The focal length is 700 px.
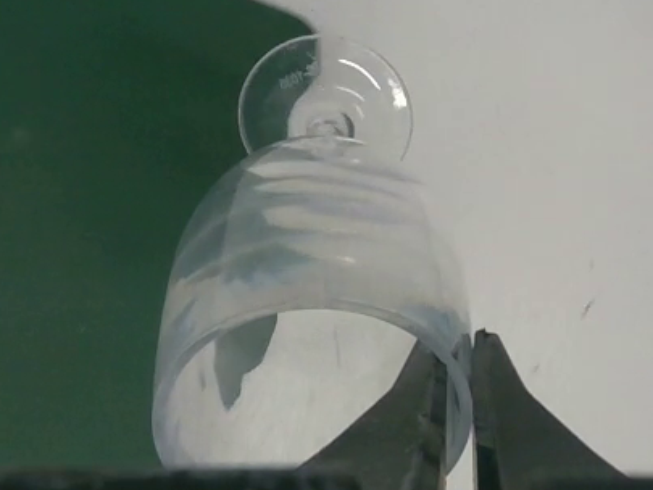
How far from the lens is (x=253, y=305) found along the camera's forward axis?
0.143m

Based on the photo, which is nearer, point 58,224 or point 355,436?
point 355,436

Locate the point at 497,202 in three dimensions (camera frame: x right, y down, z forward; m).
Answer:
(0.091, -0.024, 0.365)

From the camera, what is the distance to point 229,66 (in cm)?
32.8

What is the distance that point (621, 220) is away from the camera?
0.386m

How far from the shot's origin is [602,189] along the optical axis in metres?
0.381

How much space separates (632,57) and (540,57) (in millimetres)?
63

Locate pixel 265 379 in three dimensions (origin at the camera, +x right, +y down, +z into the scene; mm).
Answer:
(-15, 33, 177)

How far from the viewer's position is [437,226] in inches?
14.12

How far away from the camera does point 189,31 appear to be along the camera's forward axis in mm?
323

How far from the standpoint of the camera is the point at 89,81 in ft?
1.035

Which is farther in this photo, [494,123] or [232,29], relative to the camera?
[494,123]

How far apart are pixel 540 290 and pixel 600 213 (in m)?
0.059

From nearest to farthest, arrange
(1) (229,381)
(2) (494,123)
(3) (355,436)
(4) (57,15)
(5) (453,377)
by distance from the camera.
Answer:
(3) (355,436), (5) (453,377), (1) (229,381), (4) (57,15), (2) (494,123)

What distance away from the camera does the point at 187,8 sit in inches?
12.67

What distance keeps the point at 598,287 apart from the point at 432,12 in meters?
0.182

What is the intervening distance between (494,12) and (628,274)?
0.171 metres

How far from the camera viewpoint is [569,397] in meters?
0.388

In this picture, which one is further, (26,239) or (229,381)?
(26,239)

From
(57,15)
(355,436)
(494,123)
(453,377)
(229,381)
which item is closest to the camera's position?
(355,436)

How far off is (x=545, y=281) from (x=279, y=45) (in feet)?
0.616

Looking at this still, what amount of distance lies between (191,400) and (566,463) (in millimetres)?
104

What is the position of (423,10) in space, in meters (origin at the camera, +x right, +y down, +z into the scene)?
(0.048, -0.118, 0.347)
